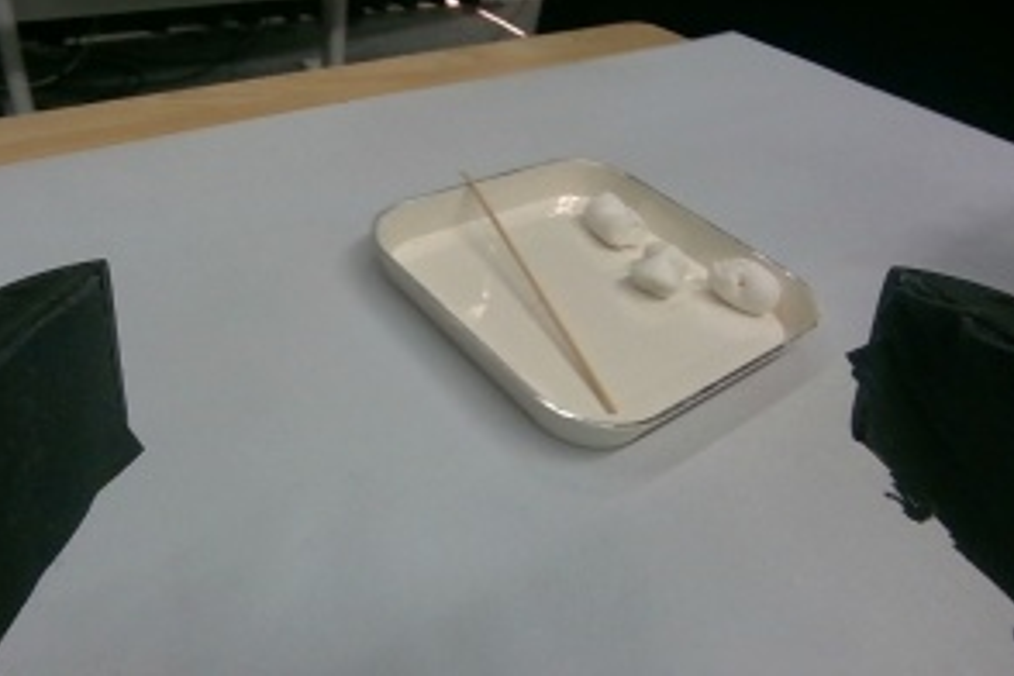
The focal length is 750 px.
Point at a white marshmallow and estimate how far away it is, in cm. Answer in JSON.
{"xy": [743, 284], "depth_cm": 32.5}
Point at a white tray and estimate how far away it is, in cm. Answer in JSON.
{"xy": [674, 346], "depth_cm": 30.4}
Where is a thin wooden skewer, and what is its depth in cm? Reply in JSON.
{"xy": [581, 360], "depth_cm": 28.9}
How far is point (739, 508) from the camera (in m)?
0.242
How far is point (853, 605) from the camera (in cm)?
21.8
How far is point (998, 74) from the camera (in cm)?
72.5
